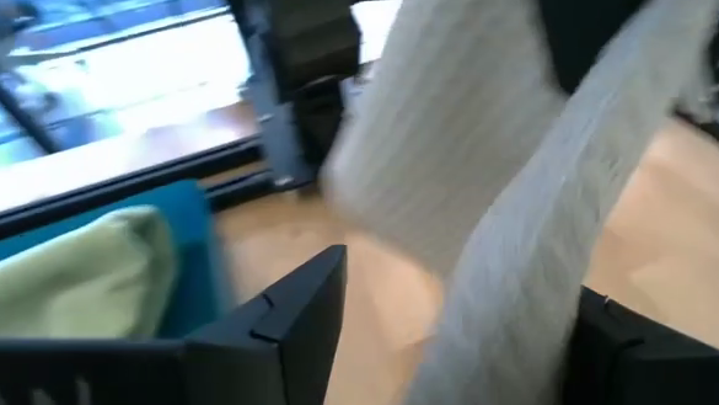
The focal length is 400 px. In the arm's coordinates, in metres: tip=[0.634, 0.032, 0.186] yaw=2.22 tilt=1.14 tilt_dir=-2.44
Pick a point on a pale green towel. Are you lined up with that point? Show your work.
Pale green towel: at (81, 287)
Spot straight below the gripper: below the image
Error right in the image ≈ -0.224 m
Error up in the image ≈ 0.077 m
Image right, in the arm's axes = (cos(yaw), sin(yaw)) = (cos(2.22), sin(2.22)) = (-0.605, 0.797)
Image up, in the arm's axes = (-sin(yaw), cos(yaw)) = (-0.797, -0.605)
Move = error right × image right + error up × image up = -0.224 × (-0.605, 0.797) + 0.077 × (-0.797, -0.605) = (0.074, -0.225) m
Goal = tip + move = (0.634, 0.032) + (0.074, -0.225) = (0.708, -0.193) m
Length of the move = √(0.074² + (-0.225)²) = 0.237 m
Lined up (within 0.02 m)? 0.237 ≥ 0.02, so no
